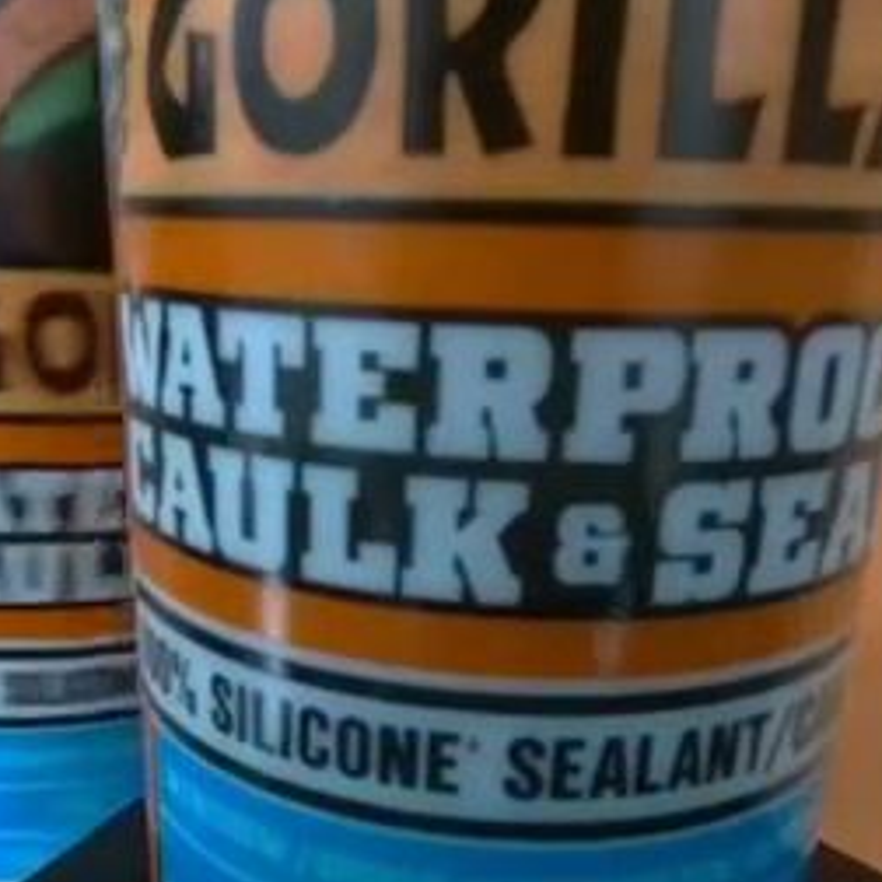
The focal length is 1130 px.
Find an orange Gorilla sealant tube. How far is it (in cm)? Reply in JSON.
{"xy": [523, 215], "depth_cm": 5.1}
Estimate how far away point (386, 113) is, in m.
0.051
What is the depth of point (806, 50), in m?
0.050
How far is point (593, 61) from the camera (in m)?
0.049
